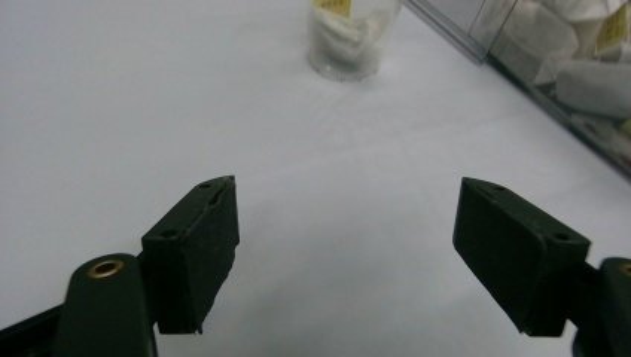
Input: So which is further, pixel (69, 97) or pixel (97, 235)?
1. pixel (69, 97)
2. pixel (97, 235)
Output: 1
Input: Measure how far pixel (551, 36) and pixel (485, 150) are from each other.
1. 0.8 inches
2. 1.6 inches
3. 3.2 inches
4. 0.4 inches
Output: 3
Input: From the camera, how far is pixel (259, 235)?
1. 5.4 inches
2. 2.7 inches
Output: 1
